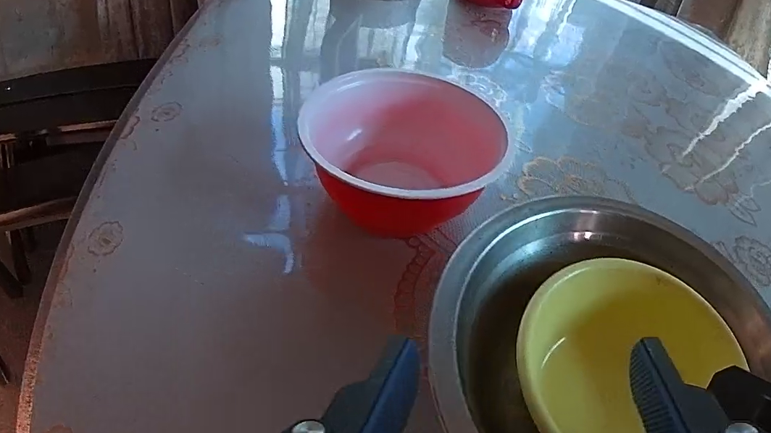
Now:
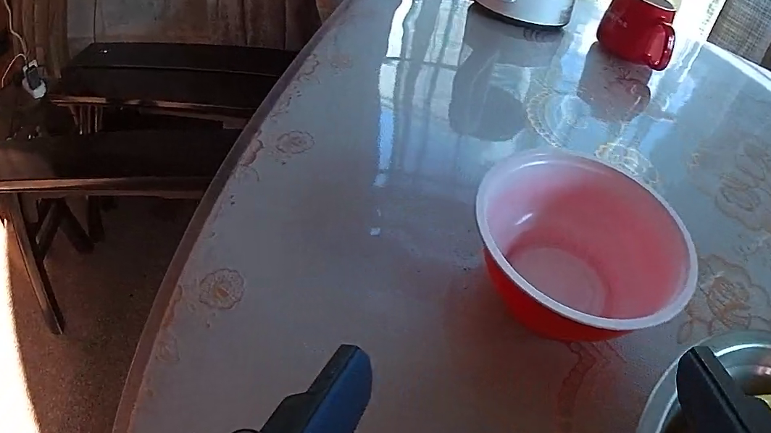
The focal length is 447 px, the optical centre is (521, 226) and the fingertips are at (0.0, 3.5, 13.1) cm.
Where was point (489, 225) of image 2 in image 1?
[314, 140]
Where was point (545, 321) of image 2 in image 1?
[371, 208]
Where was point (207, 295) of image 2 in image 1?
[94, 246]
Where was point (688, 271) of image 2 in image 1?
[506, 148]
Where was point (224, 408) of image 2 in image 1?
[110, 337]
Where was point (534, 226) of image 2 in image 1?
[369, 143]
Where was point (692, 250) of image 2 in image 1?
[511, 132]
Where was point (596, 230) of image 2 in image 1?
[428, 137]
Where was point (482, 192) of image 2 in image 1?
[304, 112]
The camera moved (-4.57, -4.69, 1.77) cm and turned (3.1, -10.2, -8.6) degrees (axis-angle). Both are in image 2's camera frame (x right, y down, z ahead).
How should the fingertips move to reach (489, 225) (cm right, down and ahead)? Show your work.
Match in image 1: (314, 140)
Lens distortion: too large to triangulate
Estimated depth ≈ 21.0 cm
Right of the camera = (x - centre x) * depth / focal length = (489 - 521) * 21.0 / 447 = -1.5 cm
Down from the camera = (y - centre y) * depth / focal length = (225 - 226) * 21.0 / 447 = 0.0 cm
Offset = (right, down, depth) - fingertips = (-1.5, 0.0, 21.0) - (0.0, 3.5, 13.1) = (-1.5, -3.5, 7.9) cm
Is that point where the fingertips would close? no
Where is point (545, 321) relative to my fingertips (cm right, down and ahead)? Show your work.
Match in image 1: (371, 208)
Lens distortion: small
With the camera's turn undone = (371, 208) rotated by (-3.1, 10.2, 8.6) degrees = (458, 217)
Disparity in y = 217 - 321 = -104 px
Pixels from centre = 217 - 226 = -9 px
Depth = (focal length * move down - pixels from centre * move ahead) / disparity = (447 * (-4.69) - (-9) * 1.77) / (-104) = (-2096.43 - (-15.93)) / (-104) = -2080.5 / (-104) = 20.0 cm
Right of the camera ≈ 1.1 cm
Down from the camera ≈ 4.4 cm
Offset = (right, down, depth) - fingertips = (1.1, 4.4, 20.0) - (0.0, 3.5, 13.1) = (1.1, 0.9, 6.9) cm
Is that point where the fingertips would close? no
